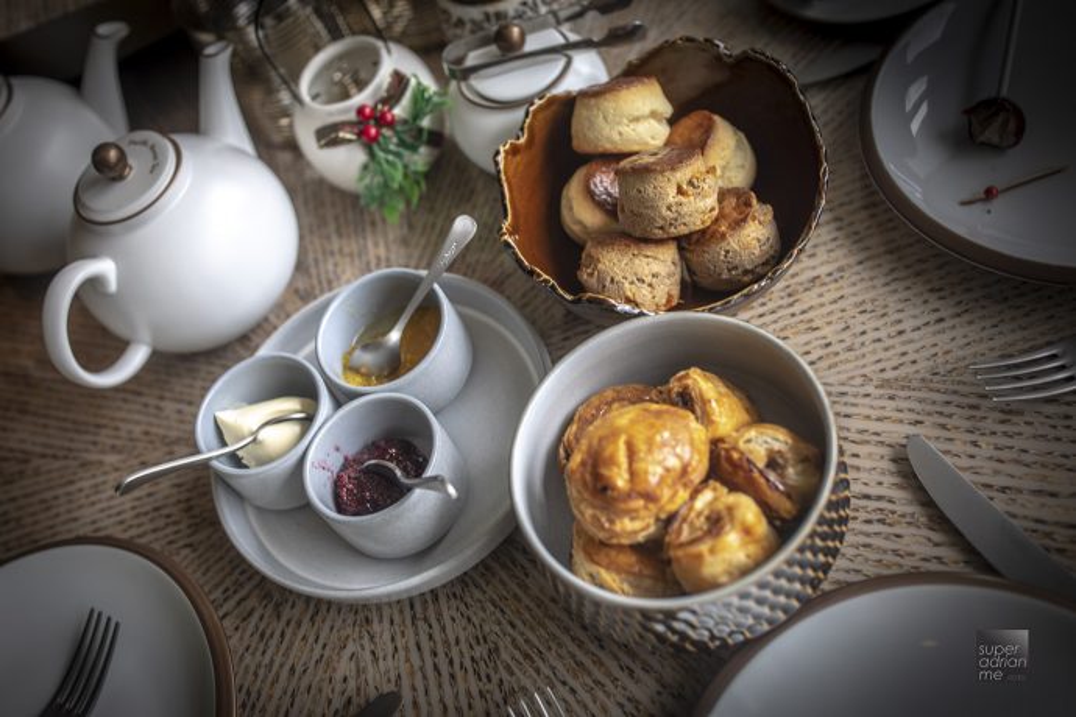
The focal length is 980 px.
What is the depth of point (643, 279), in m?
0.506
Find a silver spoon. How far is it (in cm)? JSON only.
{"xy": [201, 457], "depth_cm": 51.7}
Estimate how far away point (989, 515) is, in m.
0.442
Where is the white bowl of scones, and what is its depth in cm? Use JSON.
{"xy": [680, 480], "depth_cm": 40.9}
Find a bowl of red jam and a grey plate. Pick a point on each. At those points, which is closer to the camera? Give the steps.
Bowl of red jam: pixel (376, 493), depth ≈ 49.4 cm
Grey plate: pixel (468, 427), depth ≈ 55.3 cm
Compare the depths: 49.4 < 55.3
Answer: bowl of red jam
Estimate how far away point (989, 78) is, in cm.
55.5
